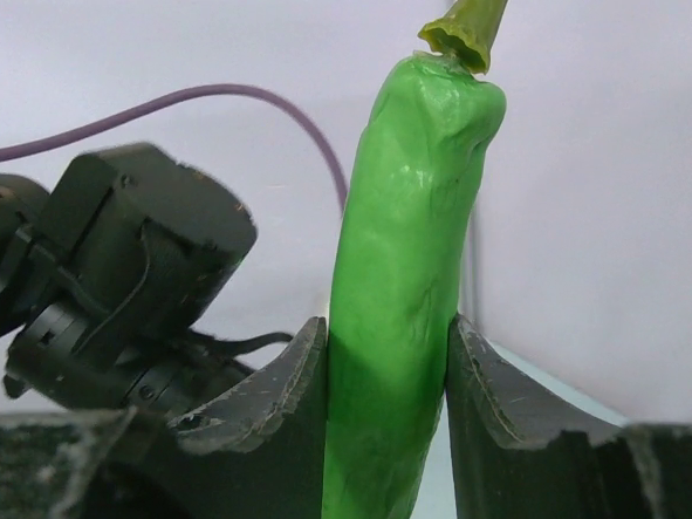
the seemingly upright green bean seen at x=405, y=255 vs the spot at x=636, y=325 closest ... The seemingly upright green bean seen at x=405, y=255
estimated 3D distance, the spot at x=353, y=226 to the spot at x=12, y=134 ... 25 inches
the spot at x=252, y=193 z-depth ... 29 inches
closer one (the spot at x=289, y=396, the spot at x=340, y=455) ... The spot at x=289, y=396
